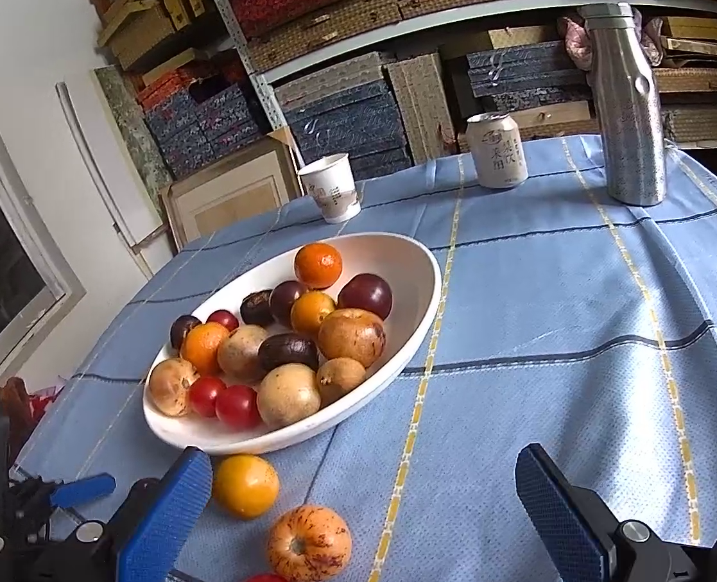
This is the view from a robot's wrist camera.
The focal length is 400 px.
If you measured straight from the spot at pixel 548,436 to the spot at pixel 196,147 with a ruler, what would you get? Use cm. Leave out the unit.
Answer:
173.9
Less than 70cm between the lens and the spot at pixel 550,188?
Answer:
Yep.
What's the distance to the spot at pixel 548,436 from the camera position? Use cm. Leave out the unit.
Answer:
17.6
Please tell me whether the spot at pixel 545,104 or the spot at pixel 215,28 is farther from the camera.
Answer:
spot at pixel 215,28
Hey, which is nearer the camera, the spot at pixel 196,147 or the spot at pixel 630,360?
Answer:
spot at pixel 630,360
